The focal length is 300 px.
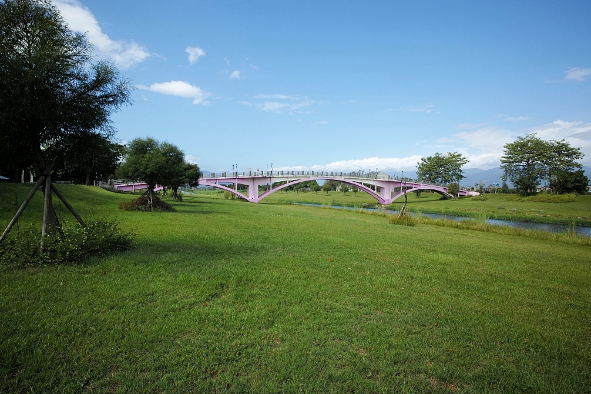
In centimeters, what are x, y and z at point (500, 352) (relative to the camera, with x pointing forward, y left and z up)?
(366, -251, -191)

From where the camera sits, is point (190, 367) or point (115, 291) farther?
point (115, 291)

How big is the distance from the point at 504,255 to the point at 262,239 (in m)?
8.06

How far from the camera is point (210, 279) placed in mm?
5752

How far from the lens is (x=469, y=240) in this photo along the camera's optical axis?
13330 mm

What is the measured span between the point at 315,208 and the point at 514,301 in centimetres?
3214

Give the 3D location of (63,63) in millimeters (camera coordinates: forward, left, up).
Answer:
(6812, 5373, 3088)

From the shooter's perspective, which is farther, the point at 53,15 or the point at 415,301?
the point at 53,15

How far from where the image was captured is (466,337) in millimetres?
3999

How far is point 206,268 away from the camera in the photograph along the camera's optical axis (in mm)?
6452

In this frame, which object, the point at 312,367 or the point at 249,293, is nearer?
the point at 312,367

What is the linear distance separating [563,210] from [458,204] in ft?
50.6

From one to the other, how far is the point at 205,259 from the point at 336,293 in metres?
3.51

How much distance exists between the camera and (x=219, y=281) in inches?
222

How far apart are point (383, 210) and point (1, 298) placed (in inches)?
1713

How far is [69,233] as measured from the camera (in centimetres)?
657

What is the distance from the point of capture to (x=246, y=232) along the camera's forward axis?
1205cm

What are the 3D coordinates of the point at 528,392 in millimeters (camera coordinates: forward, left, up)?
(3027, -2361, -1982)

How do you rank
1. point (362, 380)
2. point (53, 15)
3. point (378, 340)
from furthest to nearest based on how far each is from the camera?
point (53, 15) → point (378, 340) → point (362, 380)

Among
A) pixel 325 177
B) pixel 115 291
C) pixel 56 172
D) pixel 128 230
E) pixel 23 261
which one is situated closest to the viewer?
pixel 115 291

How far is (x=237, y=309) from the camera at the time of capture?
4582 millimetres

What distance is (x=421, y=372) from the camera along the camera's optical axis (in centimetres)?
328

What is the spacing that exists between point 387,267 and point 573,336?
3606mm
